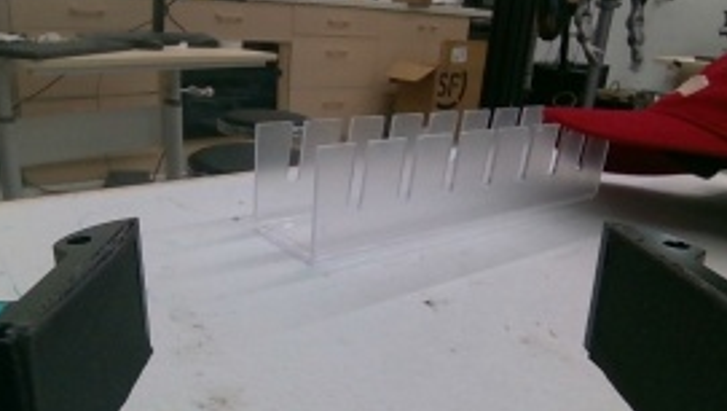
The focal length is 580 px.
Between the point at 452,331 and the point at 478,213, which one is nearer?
the point at 452,331

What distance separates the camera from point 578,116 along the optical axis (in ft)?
1.513

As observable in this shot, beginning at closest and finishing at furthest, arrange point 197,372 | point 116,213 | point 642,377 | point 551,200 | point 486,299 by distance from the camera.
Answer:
point 642,377, point 197,372, point 486,299, point 116,213, point 551,200

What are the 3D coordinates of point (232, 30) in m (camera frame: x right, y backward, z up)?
(-0.640, -2.798, 0.843)

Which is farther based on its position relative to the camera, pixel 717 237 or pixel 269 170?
pixel 717 237

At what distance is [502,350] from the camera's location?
0.262 metres

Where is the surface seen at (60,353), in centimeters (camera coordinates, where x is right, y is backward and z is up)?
(-3.8, -6.9, -1.8)

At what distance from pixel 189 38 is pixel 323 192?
1.764 m

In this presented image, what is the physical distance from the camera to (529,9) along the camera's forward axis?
1.358 meters

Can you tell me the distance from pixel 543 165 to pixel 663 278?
380mm

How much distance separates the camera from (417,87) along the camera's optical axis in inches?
129.38

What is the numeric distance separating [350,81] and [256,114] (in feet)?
4.800

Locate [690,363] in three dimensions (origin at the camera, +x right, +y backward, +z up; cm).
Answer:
(4.3, -7.9, -2.1)

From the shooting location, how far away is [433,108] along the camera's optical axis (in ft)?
10.602

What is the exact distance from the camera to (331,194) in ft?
1.076

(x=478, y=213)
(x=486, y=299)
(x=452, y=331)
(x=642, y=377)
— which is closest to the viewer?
(x=642, y=377)

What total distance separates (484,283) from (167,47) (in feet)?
5.657

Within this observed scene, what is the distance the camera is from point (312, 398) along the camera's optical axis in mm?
217

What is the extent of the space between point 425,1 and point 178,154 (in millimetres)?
2088

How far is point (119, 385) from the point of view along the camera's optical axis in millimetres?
87

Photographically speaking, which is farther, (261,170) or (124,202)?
(124,202)

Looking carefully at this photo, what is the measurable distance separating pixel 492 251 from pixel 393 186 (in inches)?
3.03

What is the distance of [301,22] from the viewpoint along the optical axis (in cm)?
303.5
